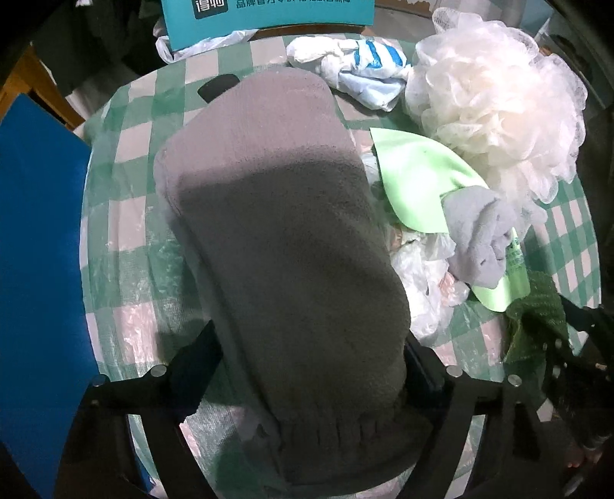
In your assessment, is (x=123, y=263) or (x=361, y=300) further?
(x=123, y=263)

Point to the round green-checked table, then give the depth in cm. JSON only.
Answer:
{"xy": [127, 215], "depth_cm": 12.0}

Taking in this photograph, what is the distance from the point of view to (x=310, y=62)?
123mm

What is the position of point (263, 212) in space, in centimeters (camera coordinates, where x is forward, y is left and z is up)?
(9.0, 1.7, 1.8)

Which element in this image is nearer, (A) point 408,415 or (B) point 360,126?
(A) point 408,415

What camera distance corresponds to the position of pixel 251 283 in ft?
0.284

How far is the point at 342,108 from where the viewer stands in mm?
153

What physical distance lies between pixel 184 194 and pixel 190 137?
1.37 inches

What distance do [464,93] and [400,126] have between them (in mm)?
75

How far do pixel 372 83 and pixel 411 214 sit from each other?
105 millimetres

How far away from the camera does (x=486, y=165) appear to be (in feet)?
0.351

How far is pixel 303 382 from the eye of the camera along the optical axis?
75mm

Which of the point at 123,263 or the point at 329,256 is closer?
the point at 329,256

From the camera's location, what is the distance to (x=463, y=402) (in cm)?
5.2

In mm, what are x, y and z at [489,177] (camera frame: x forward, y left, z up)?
(112, -120, 53)

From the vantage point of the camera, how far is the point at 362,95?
0.441 feet

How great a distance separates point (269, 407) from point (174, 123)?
0.619 feet

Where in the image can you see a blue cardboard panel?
(38,268)

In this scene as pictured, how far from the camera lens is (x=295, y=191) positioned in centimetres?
8.8

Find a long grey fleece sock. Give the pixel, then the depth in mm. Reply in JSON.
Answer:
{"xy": [284, 245], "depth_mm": 87}
